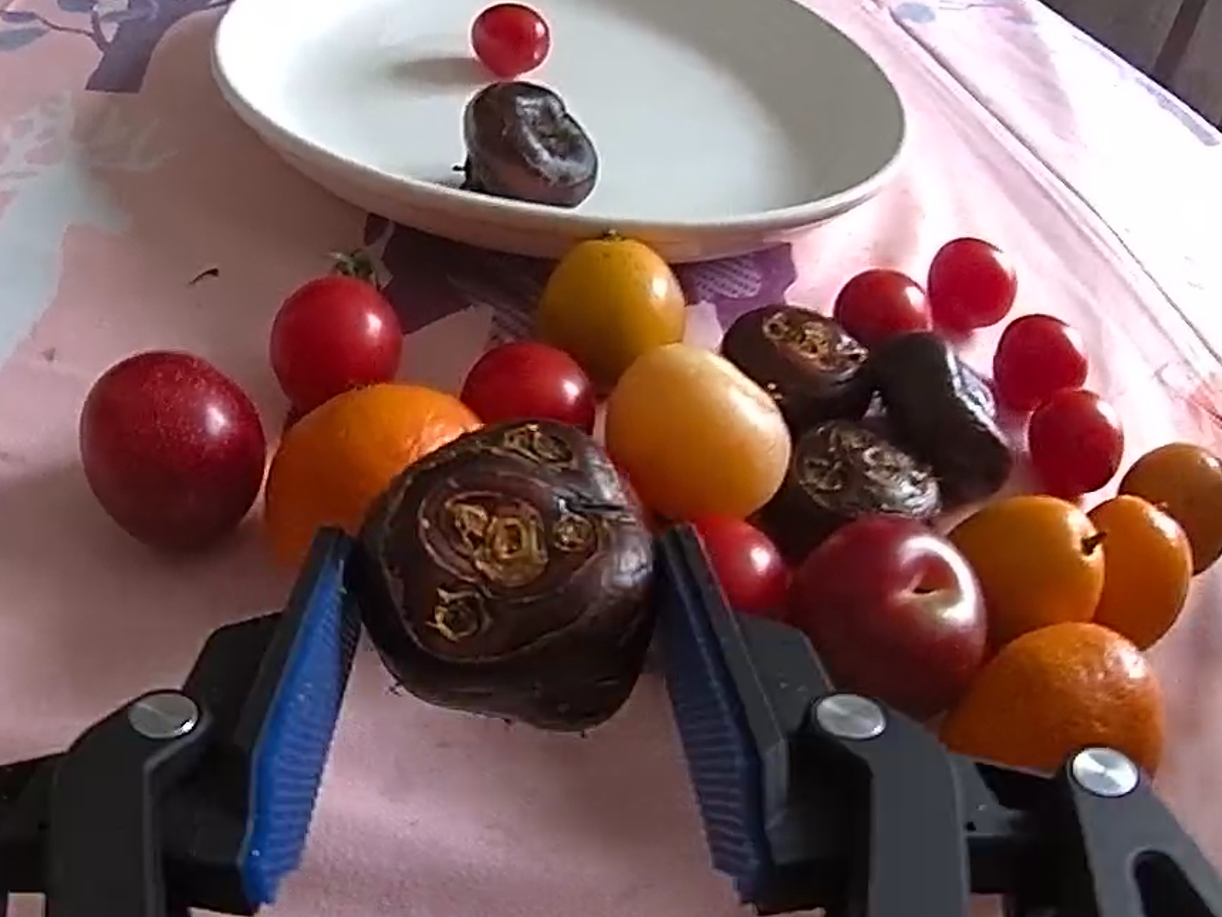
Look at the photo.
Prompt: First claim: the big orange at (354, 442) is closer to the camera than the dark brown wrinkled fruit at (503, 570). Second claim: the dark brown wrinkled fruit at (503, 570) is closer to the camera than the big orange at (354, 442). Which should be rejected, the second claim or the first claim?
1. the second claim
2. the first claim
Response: 2.

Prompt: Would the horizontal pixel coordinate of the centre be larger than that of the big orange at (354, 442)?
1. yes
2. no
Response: 1.

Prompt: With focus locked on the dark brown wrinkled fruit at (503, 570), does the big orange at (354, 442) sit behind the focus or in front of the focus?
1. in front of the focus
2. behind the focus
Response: 2.

